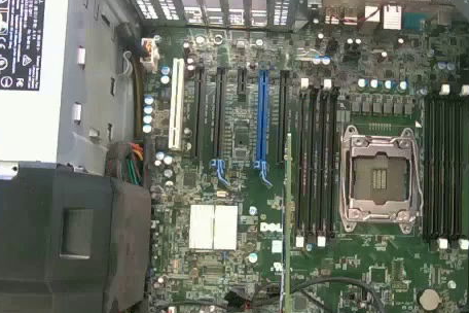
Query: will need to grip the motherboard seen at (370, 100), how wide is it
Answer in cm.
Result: 30.8cm
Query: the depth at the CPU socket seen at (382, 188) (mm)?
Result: 392mm
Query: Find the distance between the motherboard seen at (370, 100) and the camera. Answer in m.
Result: 0.400m
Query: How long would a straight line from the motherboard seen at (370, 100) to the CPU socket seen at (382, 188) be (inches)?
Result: 3.5in
